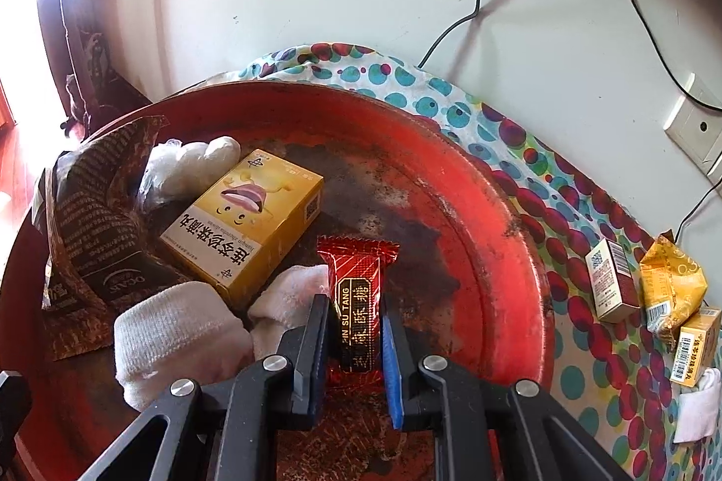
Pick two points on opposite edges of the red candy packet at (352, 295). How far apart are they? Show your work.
True span ≈ 5.4 cm
Opposite edges: (346, 372), (358, 238)
Span in pixels = √((358 - 346)² + (372 - 238)²) = 135 px
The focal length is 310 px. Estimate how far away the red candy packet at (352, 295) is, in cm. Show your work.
Distance = focal length · true span / span in pixels = 310 · 5.4 / 135 = 12.4 cm
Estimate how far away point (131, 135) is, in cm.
12.3
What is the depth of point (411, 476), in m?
0.107
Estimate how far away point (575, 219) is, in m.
0.241
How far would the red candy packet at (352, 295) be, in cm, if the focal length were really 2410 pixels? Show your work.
Distance = focal length · true span / span in pixels = 2410 · 5.4 / 135 = 96.4 cm
